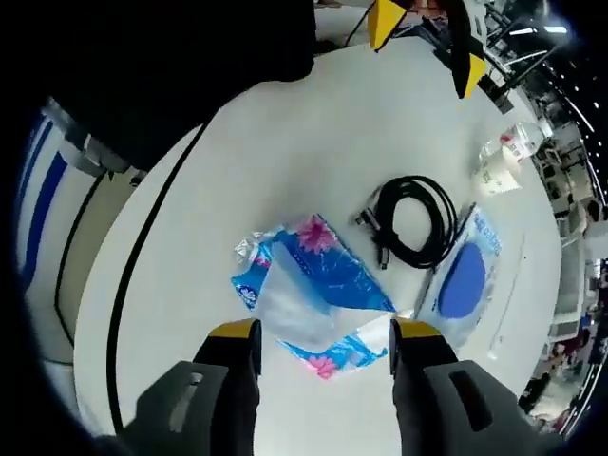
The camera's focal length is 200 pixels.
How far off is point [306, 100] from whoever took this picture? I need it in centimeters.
22.5 cm

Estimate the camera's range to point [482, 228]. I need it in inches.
9.4 in

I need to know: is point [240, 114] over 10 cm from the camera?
yes

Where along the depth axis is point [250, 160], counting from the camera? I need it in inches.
7.7 in

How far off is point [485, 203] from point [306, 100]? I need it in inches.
13.6 in

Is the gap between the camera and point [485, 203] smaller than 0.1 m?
no

